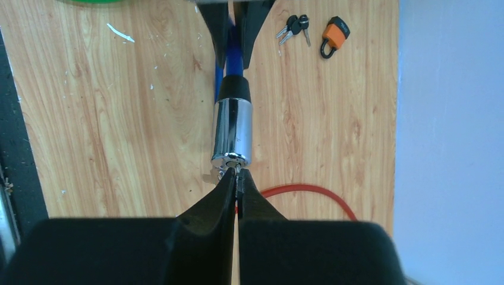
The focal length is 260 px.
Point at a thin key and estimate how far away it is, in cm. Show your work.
Location: (295, 29)
Endpoints: (279, 44), (300, 24)
Apparent size = sqrt((300 - 279)^2 + (44 - 24)^2) = 29 px
Physical size: about 5.0 cm
Distance from the camera = focal length * physical size / apparent size = 260 * 5.0 / 29 = 44.8 cm
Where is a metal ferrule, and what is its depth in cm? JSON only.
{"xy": [232, 143], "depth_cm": 14.2}
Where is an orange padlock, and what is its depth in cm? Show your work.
Location: (336, 32)
Endpoints: (320, 53), (343, 22)
Apparent size = sqrt((343 - 320)^2 + (53 - 22)^2) = 39 px
Physical size: about 6.9 cm
Distance from the camera = focal length * physical size / apparent size = 260 * 6.9 / 39 = 46.0 cm
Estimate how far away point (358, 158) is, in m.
0.575
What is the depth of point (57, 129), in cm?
29.1
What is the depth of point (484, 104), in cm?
48.9
